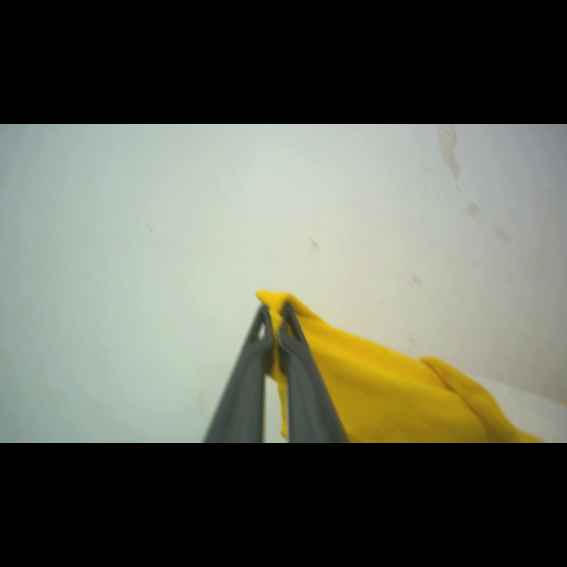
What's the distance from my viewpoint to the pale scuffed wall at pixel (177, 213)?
265 mm
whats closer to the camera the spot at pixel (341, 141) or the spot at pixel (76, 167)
The spot at pixel (341, 141)
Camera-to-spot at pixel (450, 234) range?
233 mm
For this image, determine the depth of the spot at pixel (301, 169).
248 mm
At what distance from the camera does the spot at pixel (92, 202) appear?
277 mm
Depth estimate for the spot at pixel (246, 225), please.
257 mm
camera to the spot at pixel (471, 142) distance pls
225 mm
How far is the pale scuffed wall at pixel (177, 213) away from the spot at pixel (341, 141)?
210 mm
